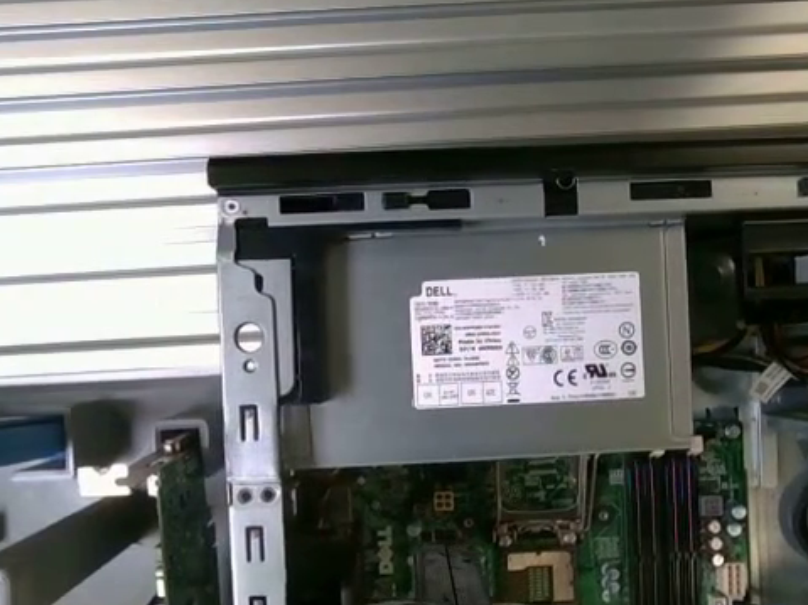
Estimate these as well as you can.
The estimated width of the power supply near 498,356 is 0.078 m.
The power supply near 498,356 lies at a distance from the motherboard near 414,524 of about 0.165 m.
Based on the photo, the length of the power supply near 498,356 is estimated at 0.121 m.
